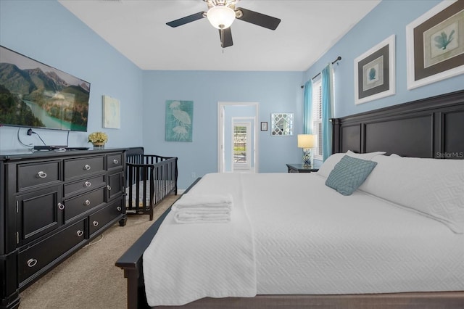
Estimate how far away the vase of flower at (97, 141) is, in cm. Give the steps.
Edges: (87, 139), (108, 139)
Physical span ≈ 25.3 cm
Span in the image = 108 - 87 = 21 px
Focal length ≈ 220 px
Depth = focal length × physical span / span in the image = 220 × 25.3 / 21 = 265.0 cm
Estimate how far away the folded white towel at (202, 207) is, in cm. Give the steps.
Edges: (172, 209), (232, 208)
Physical span ≈ 31.0 cm
Span in the image = √((232 - 172)² + (209 - 208)²) = 60 px
Depth = focal length × physical span / span in the image = 220 × 31.0 / 60 = 113.7 cm
